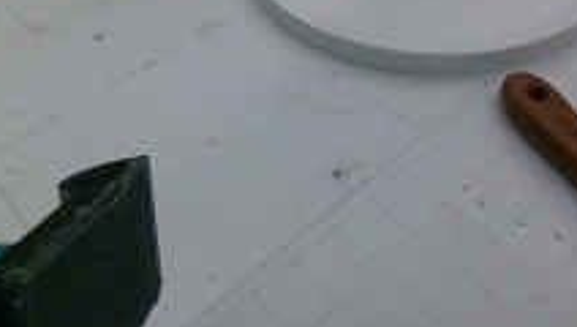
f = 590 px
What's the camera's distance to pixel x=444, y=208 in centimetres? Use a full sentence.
The range from the camera to pixel x=444, y=208 is 22.8 centimeters.

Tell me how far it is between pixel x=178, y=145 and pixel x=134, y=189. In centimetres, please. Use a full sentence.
As the crow flies, pixel x=178, y=145 to pixel x=134, y=189 is 17.3 centimeters.

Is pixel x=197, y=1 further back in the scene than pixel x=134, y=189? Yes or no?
yes

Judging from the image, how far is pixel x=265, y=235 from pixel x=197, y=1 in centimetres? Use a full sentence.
Between pixel x=265, y=235 and pixel x=197, y=1, the distance is 15.5 centimeters.

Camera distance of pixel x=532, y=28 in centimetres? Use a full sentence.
From where the picture was taken, pixel x=532, y=28 is about 27.4 centimeters away.

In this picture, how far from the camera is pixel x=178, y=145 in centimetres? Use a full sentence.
In camera coordinates, pixel x=178, y=145 has a depth of 26.2 centimeters.

